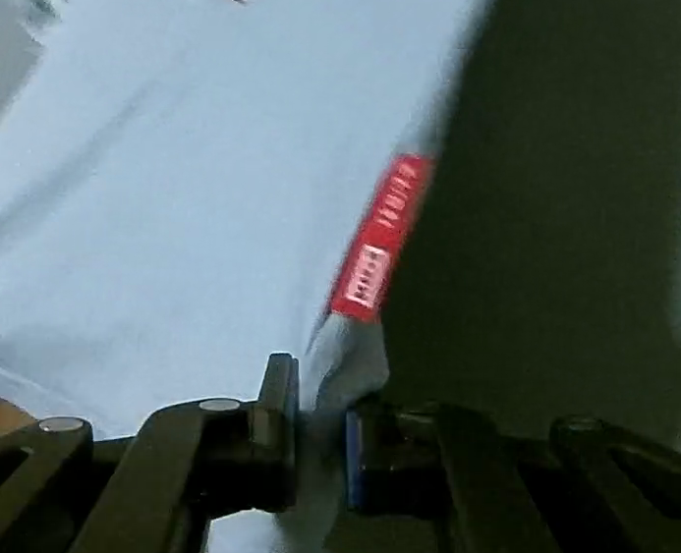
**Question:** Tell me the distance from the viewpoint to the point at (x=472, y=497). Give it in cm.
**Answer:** around 7.4 centimeters

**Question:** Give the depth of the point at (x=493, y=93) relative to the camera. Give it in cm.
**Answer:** around 22.1 centimeters

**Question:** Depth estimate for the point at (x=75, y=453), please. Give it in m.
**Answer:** around 0.083 meters

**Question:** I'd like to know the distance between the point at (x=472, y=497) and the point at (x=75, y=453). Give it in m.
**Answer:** around 0.047 meters

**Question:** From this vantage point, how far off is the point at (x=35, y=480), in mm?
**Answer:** around 77 millimeters

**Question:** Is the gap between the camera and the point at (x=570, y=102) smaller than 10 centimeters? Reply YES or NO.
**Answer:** NO

